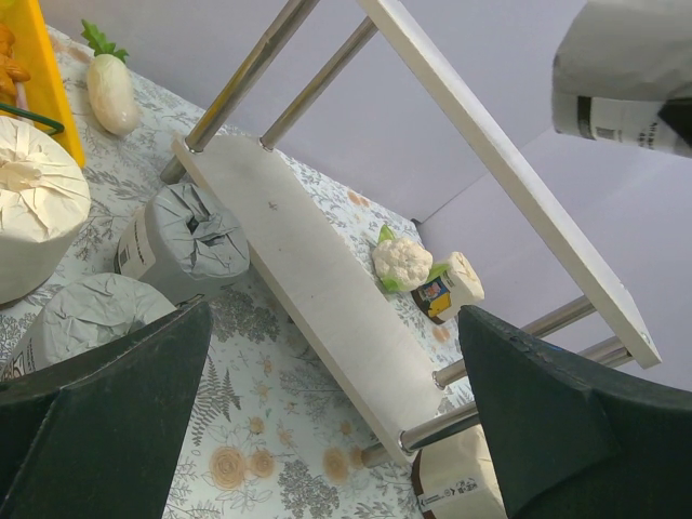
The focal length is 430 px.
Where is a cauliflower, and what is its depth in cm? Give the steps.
Position in the image: (402, 262)
Edge pixels: (373, 250), (427, 279)
Apparent span = sqrt((427 - 373)^2 + (279 - 250)^2) = 61 px
Physical span ≈ 11.9 cm
Depth = focal length * physical span / apparent span = 430 * 11.9 / 61 = 83.9 cm
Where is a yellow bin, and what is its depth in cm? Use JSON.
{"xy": [47, 96], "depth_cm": 44.5}
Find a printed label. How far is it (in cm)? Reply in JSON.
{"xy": [135, 254], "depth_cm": 39.3}
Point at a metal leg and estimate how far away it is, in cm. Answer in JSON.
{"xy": [257, 64], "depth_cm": 47.0}
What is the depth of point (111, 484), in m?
0.087
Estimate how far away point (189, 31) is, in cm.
65.7
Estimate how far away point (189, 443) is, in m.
0.398
